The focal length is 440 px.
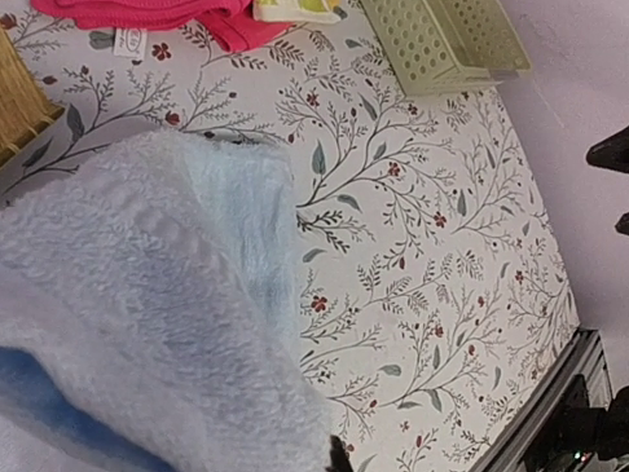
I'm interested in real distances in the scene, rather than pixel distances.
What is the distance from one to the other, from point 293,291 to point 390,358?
0.405 feet

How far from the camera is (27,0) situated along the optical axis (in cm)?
25.5

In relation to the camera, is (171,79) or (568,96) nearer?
(171,79)

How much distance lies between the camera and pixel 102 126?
0.276 m

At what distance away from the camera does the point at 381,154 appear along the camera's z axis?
0.422m

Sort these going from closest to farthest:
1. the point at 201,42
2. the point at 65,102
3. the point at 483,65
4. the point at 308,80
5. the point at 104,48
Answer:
the point at 65,102 < the point at 104,48 < the point at 201,42 < the point at 308,80 < the point at 483,65

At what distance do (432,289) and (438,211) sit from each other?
8.5 cm

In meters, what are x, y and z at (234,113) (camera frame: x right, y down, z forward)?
(-0.063, -0.098, 0.339)

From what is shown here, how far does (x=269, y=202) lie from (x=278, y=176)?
23 millimetres

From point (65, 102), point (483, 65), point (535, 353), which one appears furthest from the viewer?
point (483, 65)

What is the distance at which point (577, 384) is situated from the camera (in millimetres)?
553

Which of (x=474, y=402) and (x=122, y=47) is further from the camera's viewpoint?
(x=474, y=402)

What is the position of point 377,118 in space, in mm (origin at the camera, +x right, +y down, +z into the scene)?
(64, -118, 431)

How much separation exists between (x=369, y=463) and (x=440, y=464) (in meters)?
0.095

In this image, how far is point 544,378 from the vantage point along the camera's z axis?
0.514 m

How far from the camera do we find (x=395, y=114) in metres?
0.450

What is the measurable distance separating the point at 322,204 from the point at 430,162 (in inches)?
6.37

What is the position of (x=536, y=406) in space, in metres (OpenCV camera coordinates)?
(0.287, 0.220, 0.493)

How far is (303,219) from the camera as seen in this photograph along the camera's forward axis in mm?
354

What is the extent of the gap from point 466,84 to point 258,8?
0.285 m

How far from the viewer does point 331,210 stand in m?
0.372

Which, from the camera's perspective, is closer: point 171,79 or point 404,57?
point 171,79

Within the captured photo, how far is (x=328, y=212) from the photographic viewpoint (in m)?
0.369
